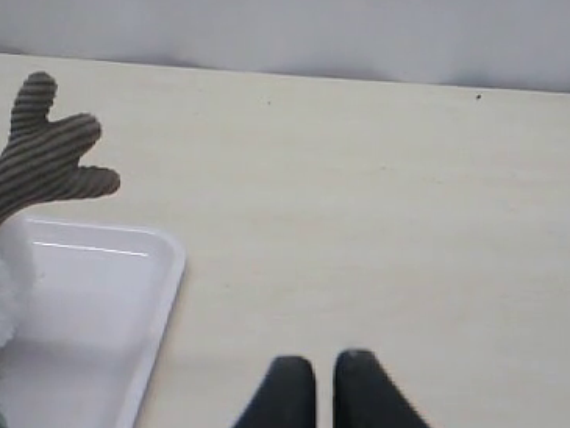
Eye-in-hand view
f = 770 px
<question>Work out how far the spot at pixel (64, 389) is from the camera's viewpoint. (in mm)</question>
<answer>It's roughly 367 mm from the lens.</answer>
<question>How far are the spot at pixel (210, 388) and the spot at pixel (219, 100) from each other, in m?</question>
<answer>approx 0.326 m</answer>
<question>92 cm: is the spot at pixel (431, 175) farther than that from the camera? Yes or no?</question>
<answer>no</answer>
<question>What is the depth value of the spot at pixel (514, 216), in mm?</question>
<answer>Approximately 525 mm.</answer>
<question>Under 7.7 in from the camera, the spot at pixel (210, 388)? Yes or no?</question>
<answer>no</answer>
